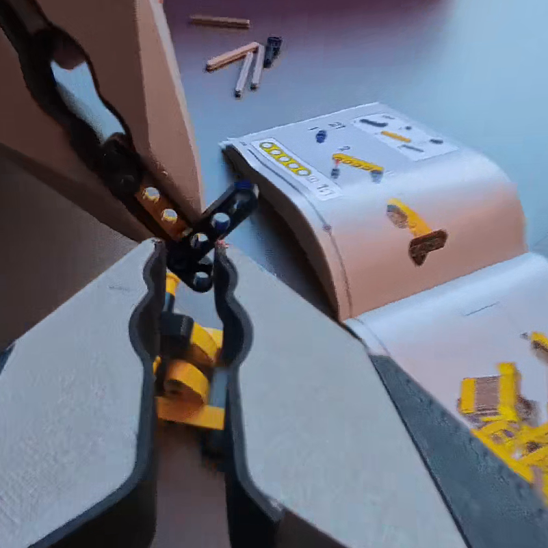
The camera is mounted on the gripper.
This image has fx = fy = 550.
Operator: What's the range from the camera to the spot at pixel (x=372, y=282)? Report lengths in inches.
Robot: 9.3 in
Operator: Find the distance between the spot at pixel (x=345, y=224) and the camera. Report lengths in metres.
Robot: 0.235 m
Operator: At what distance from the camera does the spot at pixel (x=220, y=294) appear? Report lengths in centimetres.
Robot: 12.4 cm
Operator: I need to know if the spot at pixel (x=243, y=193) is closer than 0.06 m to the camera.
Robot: no
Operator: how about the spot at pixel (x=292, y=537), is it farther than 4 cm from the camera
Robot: yes
